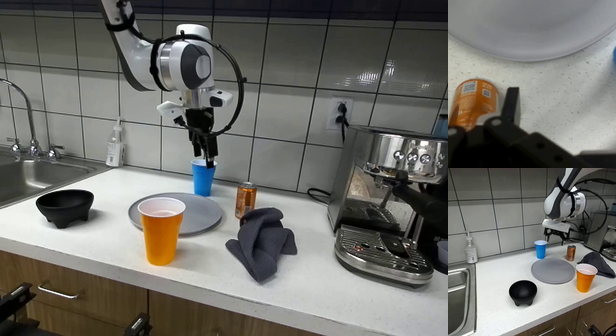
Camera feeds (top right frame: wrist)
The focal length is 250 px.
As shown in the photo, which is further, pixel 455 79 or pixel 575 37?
pixel 455 79

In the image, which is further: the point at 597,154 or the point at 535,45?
the point at 535,45

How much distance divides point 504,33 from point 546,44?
0.051 metres

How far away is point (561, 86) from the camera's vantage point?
1.137 feet

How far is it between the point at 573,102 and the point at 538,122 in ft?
0.196

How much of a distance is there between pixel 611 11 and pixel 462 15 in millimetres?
165

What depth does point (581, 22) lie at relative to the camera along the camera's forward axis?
0.288 metres

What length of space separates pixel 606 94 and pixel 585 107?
0.117 feet

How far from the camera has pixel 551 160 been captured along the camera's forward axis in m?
0.082

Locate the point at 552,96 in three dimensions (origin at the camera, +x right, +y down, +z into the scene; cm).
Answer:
(2.9, 1.8, 35.5)

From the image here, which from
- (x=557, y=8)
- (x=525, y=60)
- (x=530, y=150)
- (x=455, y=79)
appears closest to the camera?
(x=530, y=150)

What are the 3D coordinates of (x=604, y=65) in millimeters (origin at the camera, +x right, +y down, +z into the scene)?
(96, -25, 335)

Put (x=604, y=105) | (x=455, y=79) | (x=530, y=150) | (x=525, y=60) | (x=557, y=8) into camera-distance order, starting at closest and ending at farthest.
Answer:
(x=530, y=150) → (x=557, y=8) → (x=525, y=60) → (x=455, y=79) → (x=604, y=105)

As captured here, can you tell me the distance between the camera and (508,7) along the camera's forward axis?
0.271 meters

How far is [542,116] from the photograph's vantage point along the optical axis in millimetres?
374

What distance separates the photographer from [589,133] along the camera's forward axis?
1.336ft

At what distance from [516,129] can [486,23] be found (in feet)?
0.643

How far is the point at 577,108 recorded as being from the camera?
373mm

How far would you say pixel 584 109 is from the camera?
1.233ft

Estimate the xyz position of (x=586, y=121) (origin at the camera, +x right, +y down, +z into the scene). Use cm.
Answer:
(8.3, 5.7, 39.1)

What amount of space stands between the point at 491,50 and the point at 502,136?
0.655ft

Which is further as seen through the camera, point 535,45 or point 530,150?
point 535,45

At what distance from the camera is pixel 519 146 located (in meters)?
0.091
